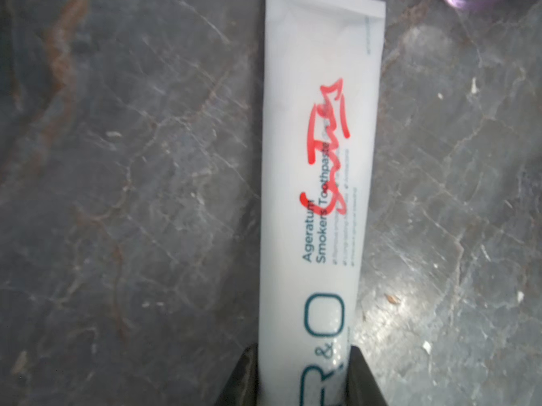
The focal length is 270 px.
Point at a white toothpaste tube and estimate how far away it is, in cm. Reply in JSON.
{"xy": [323, 24], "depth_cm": 10.1}
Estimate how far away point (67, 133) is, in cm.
9.1
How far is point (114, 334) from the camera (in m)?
0.091
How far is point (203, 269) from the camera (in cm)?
9.8
